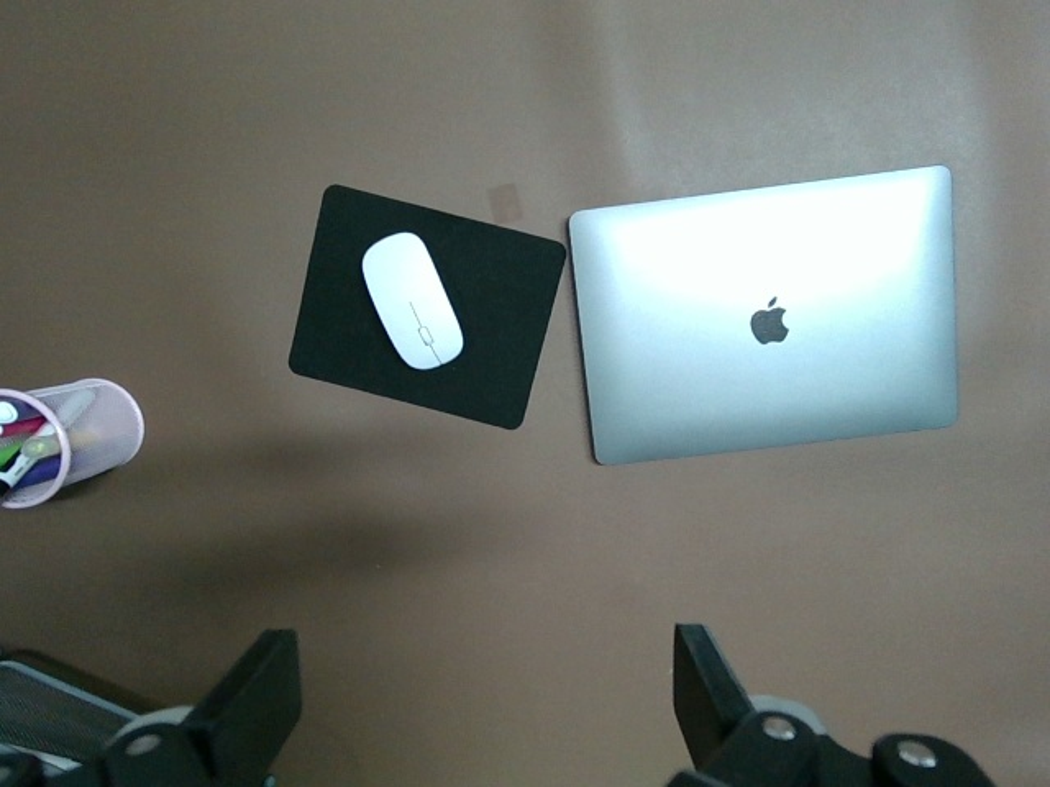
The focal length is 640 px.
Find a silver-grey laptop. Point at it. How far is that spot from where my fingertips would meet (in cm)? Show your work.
Where the fingertips would meet: at (490, 640), depth ≈ 16.4 cm
Silver-grey laptop: at (781, 315), depth ≈ 51.3 cm
Forward = object depth - fingertip depth = 51.3 - 16.4 = 34.9 cm
Right of the fingertips ≈ 21.4 cm
Down from the fingertips ≈ -13.1 cm
Distance = √(forward² + right² + down²) = √(34.9² + 21.4² + (-13.1)²) = 43.0 cm
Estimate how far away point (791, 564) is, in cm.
55.2
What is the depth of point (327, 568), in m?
0.569
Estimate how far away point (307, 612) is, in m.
0.576
